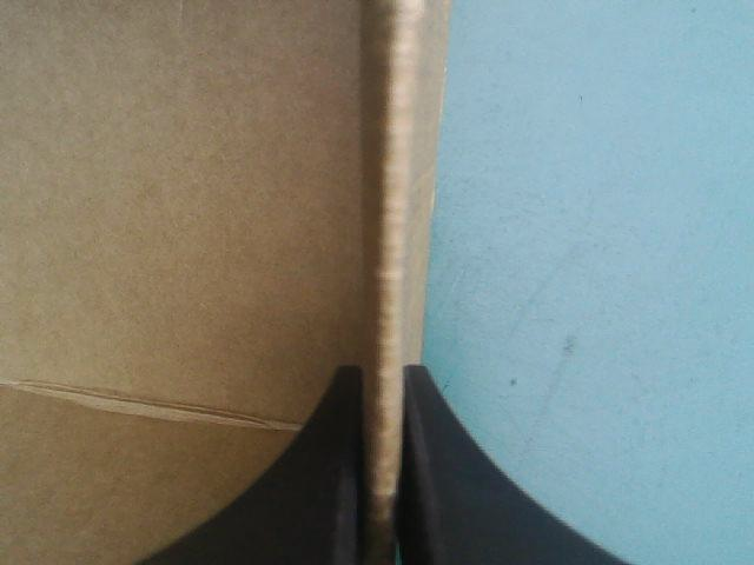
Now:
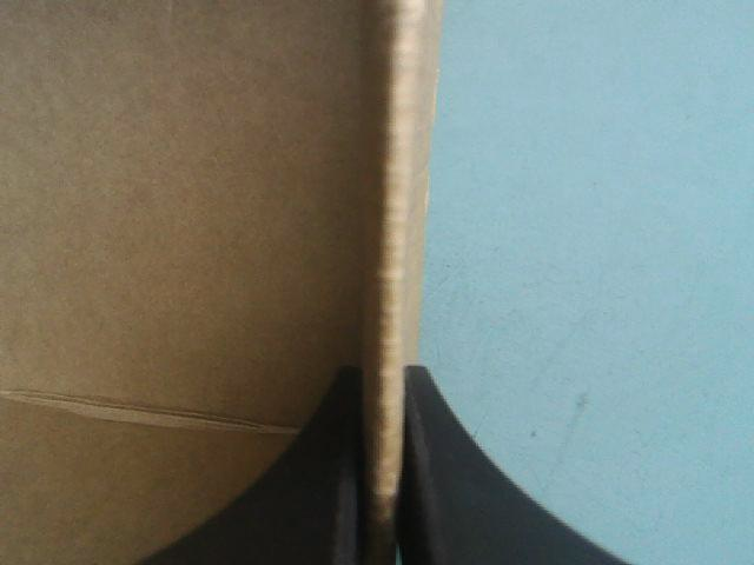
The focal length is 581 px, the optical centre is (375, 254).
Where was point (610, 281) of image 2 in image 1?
[603, 210]
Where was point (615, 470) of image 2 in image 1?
[609, 419]
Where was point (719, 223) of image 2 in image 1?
[736, 133]
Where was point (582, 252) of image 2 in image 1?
[569, 179]
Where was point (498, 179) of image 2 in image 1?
[470, 103]
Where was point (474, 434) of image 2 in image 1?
[447, 385]
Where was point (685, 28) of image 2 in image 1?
out of view
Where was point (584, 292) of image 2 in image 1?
[572, 224]
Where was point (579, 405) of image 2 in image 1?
[566, 349]
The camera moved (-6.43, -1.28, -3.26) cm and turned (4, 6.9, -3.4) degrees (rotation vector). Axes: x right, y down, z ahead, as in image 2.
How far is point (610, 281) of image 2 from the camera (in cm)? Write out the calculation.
Same point in image 1: (603, 210)
Lens distortion: small
Without the rotation = (603, 210) rotated by (-4, -6.9, 3.4) degrees = (526, 263)
Disparity in x = 526 - 610 = -84 px
Pixels from centre = 526 - 375 = 151 px
Depth = (focal length * move right - pixels from centre * move ahead) / disparity = (581 * (-6.43) - 151 * (-3.26)) / (-84) = (-3735.83 - (-492.26)) / (-84) = -3243.57 / (-84) = 38.6 cm
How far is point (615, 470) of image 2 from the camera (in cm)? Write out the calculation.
Same point in image 1: (609, 419)
Lens distortion: small
Without the rotation = (609, 419) rotated by (-4, -6.9, 3.4) degrees = (524, 468)
Disparity in x = 524 - 615 = -91 px
Pixels from centre = 524 - 375 = 149 px
Depth = (focal length * move right - pixels from centre * move ahead) / disparity = (581 * (-6.43) - 149 * (-3.26)) / (-91) = (-3735.83 - (-485.74)) / (-91) = -3250.09 / (-91) = 35.7 cm
